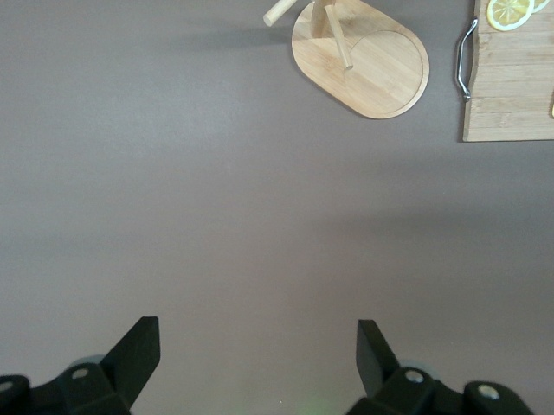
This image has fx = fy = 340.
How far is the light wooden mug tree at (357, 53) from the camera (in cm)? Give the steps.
Real size ≈ 21.9 cm
Edges: (300, 15), (420, 95)
Size in pixels = √((420 - 300)² + (95 - 15)²) = 144 px
Depth = focal length · real size / size in pixels = 340 · 21.9 / 144 = 51.7 cm
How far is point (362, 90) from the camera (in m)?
0.516
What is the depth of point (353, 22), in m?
0.496
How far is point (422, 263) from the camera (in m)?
0.581
